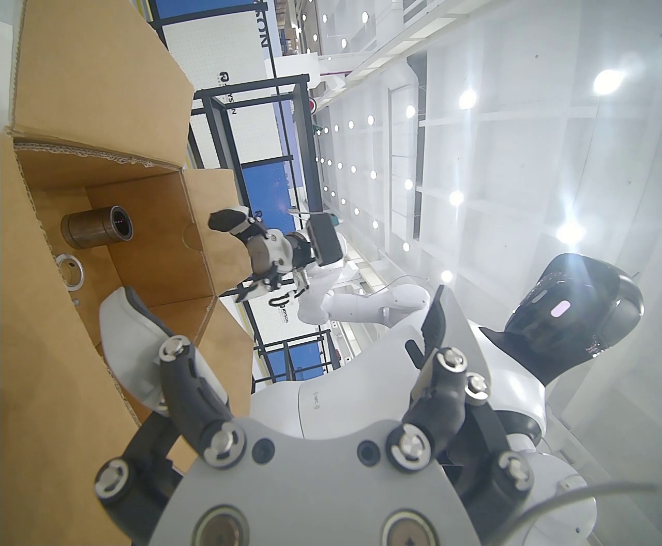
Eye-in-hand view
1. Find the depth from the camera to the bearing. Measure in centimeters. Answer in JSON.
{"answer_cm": 32.1}
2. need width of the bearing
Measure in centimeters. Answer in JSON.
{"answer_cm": 5.0}
